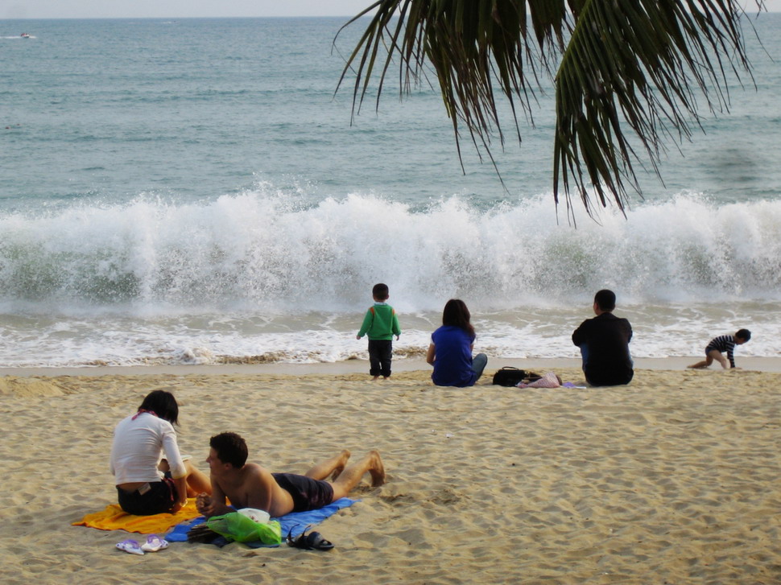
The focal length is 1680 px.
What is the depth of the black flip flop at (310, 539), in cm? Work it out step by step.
Endpoints: (286, 541), (333, 544)
True span ≈ 25.0 cm
Apparent span = sqrt((333 - 286)^2 + (544 - 541)^2) = 47 px
Distance from the camera = focal length * true span / apparent span = 1680 * 25.0 / 47 = 893.6 cm
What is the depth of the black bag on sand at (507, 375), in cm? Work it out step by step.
Endpoints: (494, 374), (525, 378)
True span ≈ 31.5 cm
Apparent span = sqrt((525 - 494)^2 + (378 - 374)^2) = 31 px
Distance from the camera = focal length * true span / apparent span = 1680 * 31.5 / 31 = 1707.1 cm
